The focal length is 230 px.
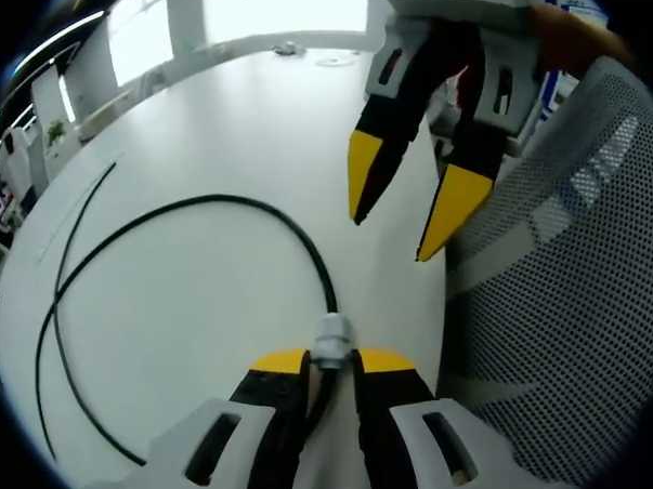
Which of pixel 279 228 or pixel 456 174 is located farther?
pixel 279 228

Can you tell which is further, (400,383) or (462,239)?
(462,239)

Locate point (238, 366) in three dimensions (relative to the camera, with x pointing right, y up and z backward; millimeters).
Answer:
(-54, -74, -118)

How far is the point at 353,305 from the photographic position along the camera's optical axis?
145 millimetres

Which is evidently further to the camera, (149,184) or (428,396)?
(149,184)

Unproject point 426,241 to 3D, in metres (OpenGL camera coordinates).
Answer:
(0.045, 0.001, -0.096)

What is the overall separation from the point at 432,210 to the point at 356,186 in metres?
0.042

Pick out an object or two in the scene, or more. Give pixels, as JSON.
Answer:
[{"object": "cable gland", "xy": [331, 336]}]

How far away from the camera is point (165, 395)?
98mm

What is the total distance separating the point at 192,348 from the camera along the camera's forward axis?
122mm

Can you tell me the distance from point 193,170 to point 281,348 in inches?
9.23

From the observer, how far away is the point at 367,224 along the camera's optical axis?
0.187m

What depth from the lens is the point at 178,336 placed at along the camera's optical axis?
12.5 cm

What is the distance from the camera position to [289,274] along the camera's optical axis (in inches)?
6.22

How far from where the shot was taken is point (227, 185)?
0.217 m

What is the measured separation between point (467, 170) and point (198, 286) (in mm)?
179

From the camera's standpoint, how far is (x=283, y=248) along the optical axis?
0.561 feet

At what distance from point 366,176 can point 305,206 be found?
0.096 metres
